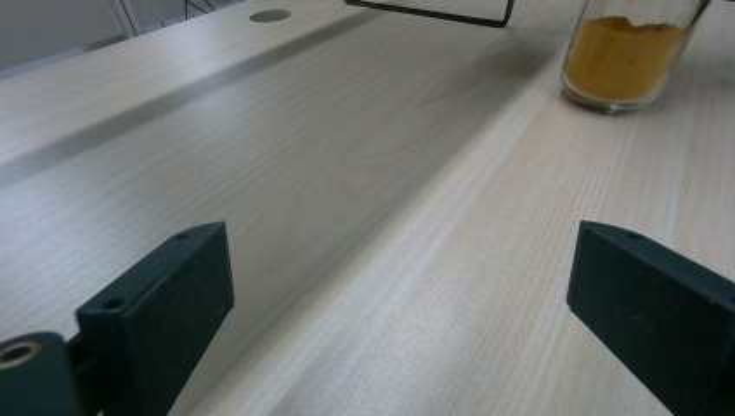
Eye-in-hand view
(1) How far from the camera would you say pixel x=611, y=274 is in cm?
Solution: 8.0 cm
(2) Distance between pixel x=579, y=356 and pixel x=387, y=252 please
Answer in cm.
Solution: 8.9 cm
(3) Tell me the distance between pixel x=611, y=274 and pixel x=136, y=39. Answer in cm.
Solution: 52.1 cm
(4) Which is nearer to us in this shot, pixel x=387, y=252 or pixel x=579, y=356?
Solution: pixel x=579, y=356
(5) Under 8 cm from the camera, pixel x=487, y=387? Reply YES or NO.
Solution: NO
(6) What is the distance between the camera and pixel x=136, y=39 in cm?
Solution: 43.2 cm
